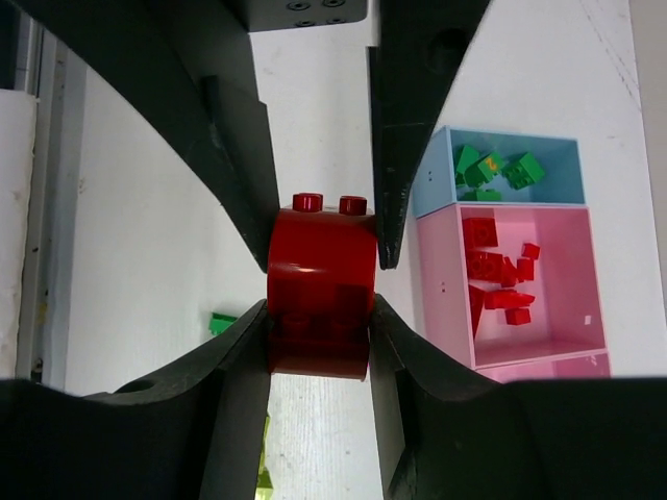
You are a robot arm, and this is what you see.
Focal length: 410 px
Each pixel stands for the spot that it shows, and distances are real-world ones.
- the spot at pixel (58, 247) / the spot at pixel (274, 172) distance: 29 centimeters.
- point-to-point distance the spot at pixel (592, 93)–the spot at pixel (225, 253): 53 centimeters.
- Euclidean distance the spot at pixel (292, 136) to the spot at pixel (213, 234): 13 centimeters.
